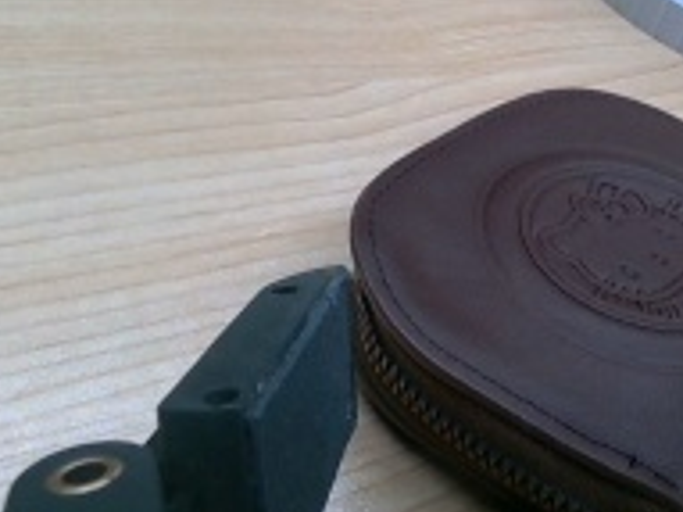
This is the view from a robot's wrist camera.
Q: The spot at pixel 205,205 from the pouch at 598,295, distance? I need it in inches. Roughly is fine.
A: approx 4 in
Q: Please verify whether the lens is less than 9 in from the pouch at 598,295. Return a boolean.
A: true
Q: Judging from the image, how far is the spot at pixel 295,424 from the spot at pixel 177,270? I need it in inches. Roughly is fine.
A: roughly 4 in
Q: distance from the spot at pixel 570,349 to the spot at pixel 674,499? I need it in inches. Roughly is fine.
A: approx 1 in
